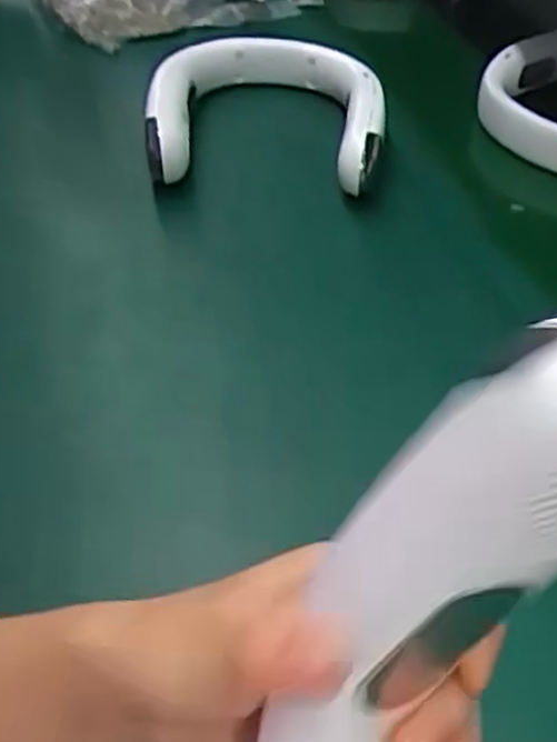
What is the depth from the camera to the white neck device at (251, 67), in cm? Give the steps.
Edges: (144, 106), (386, 122)
Actual size parallel to the image plane ≈ 19.9 cm
Apparent size = √((386 − 144)² + (122 − 106)²) = 243 px
Focal length ≈ 840 px
Distance = focal length × actual size / apparent size = 840 × 19.9 / 243 = 68.8 cm
